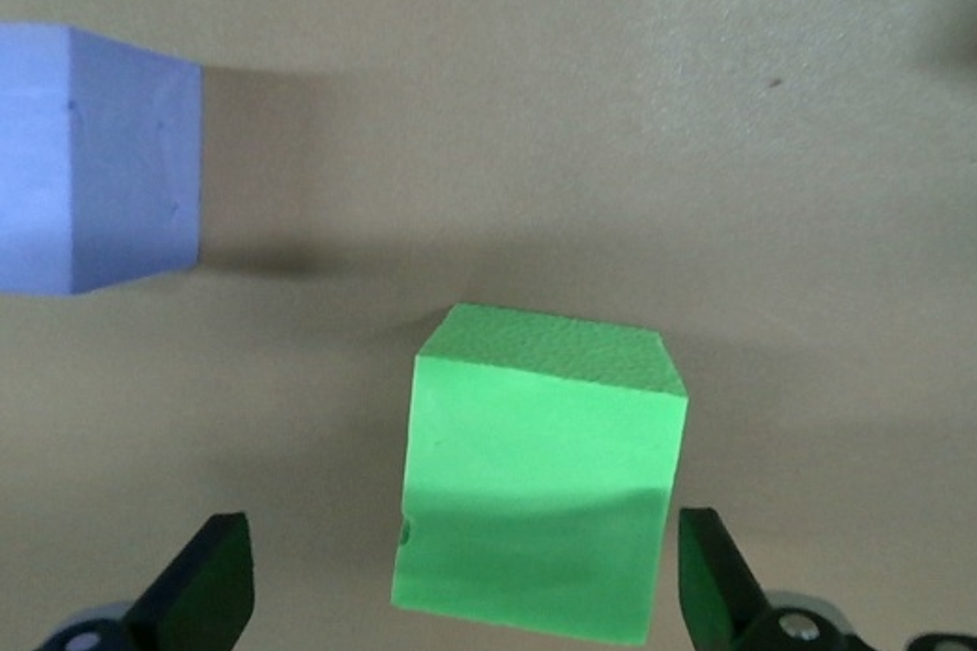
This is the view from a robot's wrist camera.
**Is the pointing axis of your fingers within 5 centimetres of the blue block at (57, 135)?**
no

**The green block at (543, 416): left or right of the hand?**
right

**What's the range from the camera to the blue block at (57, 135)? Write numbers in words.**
sixteen centimetres

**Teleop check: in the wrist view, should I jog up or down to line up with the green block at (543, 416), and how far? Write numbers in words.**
three centimetres up

